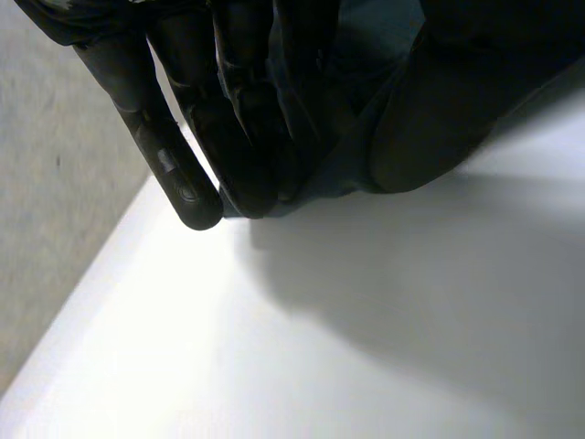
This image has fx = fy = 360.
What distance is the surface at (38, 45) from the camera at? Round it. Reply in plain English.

Somewhere near 42cm.

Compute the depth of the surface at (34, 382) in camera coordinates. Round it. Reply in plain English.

Roughly 40cm.

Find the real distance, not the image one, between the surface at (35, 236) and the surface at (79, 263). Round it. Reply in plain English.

Straight line: 6cm.

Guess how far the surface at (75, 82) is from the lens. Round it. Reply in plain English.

Roughly 44cm.

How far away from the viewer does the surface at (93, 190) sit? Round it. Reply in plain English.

Maybe 48cm.

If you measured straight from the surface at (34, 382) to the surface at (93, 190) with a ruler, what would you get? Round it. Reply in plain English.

Around 24cm.

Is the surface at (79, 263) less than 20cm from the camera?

No.

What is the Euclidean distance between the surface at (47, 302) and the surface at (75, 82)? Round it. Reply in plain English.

Just about 29cm.

